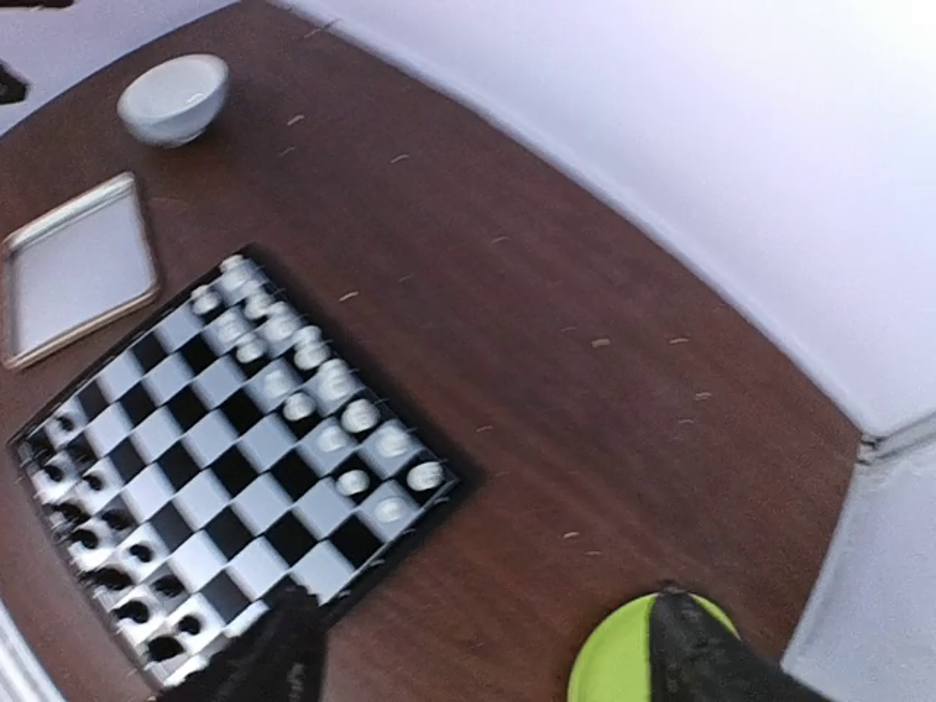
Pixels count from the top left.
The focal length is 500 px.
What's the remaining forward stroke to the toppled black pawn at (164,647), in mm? It's 83 millimeters.
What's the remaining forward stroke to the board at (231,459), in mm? It's 196 millimeters.
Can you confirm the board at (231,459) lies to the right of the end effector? no
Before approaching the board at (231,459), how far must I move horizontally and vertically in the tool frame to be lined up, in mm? Move the gripper 175 millimeters to the left and 114 millimeters down.
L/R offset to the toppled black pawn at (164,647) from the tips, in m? Should be 0.213 meters to the left.
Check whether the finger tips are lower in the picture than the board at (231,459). Yes.
